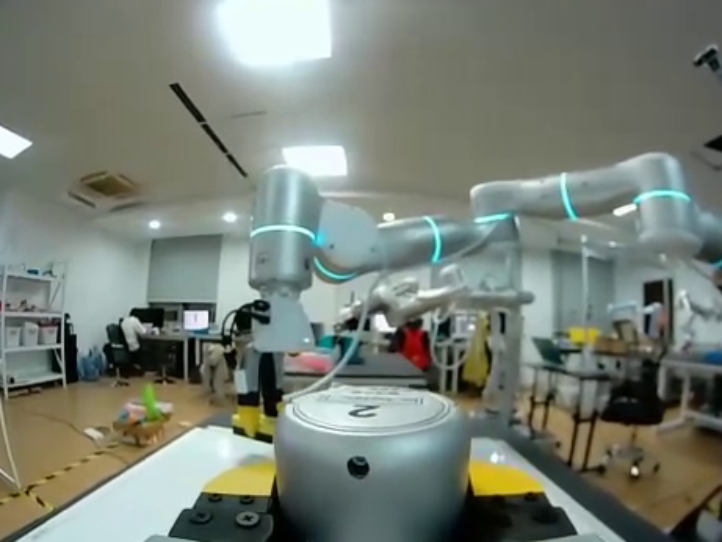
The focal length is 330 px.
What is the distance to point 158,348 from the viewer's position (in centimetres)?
421.6

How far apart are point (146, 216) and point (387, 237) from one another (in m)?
4.86

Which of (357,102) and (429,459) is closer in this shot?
(429,459)

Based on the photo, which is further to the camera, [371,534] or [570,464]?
[570,464]

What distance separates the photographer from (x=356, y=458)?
0.06 metres

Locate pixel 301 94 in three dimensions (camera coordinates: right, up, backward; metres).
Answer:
(-0.461, 1.365, -2.267)

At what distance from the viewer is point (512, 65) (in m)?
1.72

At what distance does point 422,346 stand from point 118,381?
14.647 ft

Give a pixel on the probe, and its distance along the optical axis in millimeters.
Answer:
(371, 498), 59 millimeters

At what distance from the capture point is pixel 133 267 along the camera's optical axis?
465.1 centimetres

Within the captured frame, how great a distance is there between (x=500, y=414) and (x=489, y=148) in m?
2.33

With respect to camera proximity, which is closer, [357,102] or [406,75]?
[406,75]

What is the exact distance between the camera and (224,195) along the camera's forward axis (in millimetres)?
4035

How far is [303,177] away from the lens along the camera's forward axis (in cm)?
50.5

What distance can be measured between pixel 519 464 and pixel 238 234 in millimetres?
5137

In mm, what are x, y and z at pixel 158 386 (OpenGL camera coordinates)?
(-2771, -1438, -3699)

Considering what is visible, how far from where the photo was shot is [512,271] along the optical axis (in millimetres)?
2157

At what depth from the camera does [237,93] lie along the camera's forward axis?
2.16 m
